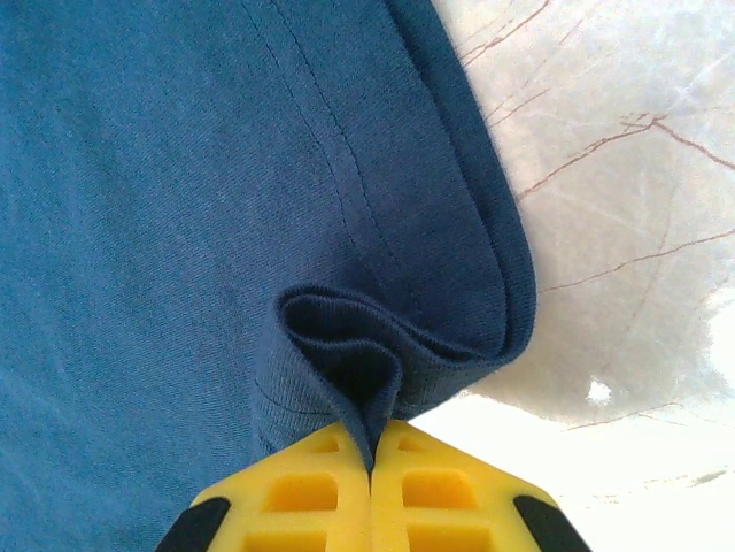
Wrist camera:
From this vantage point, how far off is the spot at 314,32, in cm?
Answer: 8.8 centimeters
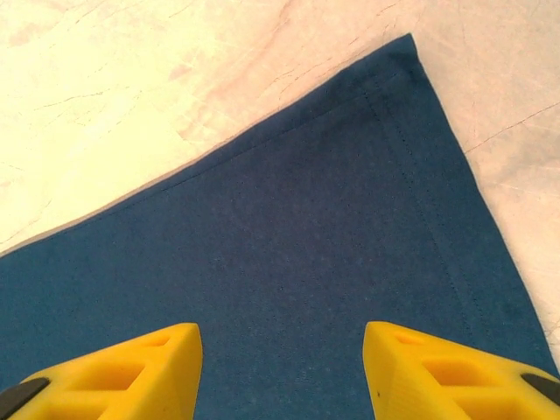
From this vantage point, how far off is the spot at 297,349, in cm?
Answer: 17.2 centimeters
